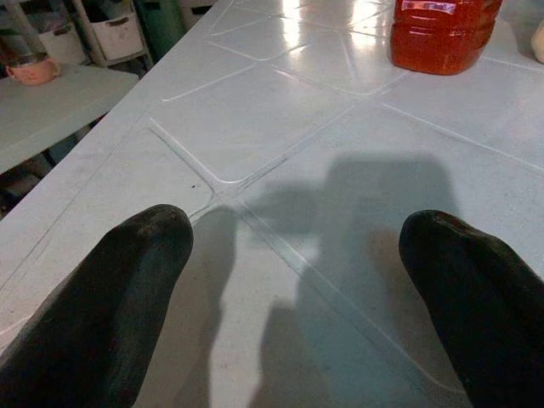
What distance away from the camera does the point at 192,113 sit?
0.216m

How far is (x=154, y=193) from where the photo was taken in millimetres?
156

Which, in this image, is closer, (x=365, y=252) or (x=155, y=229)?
(x=155, y=229)

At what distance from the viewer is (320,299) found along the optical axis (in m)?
0.108

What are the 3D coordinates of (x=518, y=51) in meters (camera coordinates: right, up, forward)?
(0.171, 0.106, 0.241)

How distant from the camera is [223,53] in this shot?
306mm

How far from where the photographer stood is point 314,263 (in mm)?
119

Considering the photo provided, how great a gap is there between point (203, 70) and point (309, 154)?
152 millimetres

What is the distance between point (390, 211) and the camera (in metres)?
0.134

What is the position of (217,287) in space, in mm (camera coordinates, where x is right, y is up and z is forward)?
(-19, -28, 116)

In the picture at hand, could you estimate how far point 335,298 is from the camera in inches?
4.25

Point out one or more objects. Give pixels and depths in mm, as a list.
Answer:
- juice bottle (441, 33): 199 mm

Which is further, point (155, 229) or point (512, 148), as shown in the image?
point (512, 148)

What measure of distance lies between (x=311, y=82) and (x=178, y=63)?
130 millimetres

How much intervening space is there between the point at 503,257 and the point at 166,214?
0.257 ft

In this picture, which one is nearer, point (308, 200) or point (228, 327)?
point (228, 327)

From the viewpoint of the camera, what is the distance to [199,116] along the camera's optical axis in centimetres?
21.3
